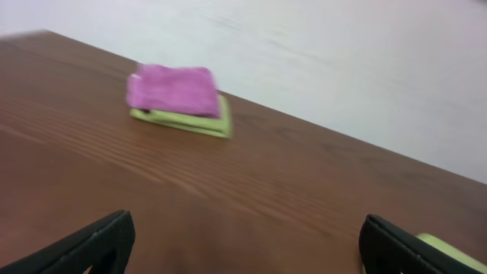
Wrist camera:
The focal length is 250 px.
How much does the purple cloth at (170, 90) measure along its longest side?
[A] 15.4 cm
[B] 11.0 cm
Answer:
A
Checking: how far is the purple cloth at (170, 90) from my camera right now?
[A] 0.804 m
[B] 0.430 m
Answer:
B
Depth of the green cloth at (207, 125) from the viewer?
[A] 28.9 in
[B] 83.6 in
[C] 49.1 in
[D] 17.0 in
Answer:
D
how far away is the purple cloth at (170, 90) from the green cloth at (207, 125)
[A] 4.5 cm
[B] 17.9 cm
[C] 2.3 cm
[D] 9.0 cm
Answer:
D
